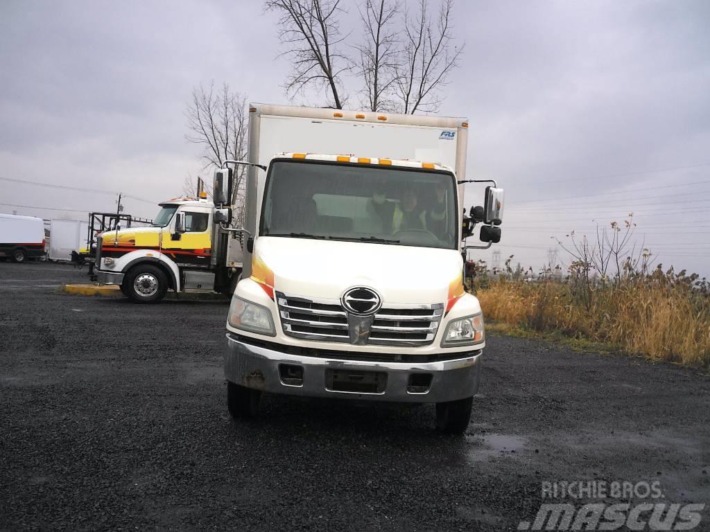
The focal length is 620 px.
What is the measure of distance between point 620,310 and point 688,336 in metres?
1.48

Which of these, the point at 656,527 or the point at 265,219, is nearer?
the point at 656,527

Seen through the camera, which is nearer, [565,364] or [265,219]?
[265,219]

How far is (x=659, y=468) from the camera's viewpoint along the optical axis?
4391mm

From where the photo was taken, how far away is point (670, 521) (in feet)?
11.4

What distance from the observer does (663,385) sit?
301 inches

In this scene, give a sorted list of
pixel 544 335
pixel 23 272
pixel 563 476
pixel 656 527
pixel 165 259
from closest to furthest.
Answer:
pixel 656 527, pixel 563 476, pixel 544 335, pixel 165 259, pixel 23 272

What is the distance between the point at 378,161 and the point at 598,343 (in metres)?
6.71

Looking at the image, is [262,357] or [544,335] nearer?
[262,357]

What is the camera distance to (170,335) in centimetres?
993

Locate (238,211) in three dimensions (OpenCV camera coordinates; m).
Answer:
(-3.75, -1.75, 19.88)

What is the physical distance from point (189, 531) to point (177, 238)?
12844 millimetres

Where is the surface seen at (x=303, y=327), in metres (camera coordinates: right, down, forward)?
(-0.37, 0.44, 4.47)

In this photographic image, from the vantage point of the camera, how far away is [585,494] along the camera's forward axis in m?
3.82

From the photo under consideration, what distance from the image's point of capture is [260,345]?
453 cm

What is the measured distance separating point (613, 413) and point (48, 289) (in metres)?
17.3

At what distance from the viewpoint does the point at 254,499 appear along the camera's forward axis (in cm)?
347

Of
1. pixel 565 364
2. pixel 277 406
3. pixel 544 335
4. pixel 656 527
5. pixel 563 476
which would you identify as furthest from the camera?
pixel 544 335

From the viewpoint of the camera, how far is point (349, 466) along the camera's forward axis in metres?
4.12

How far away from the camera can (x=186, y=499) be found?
3420mm

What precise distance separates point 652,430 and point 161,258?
40.2 ft

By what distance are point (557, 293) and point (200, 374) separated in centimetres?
814

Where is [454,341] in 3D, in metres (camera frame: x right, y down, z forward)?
(0.73, 0.55, 4.56)
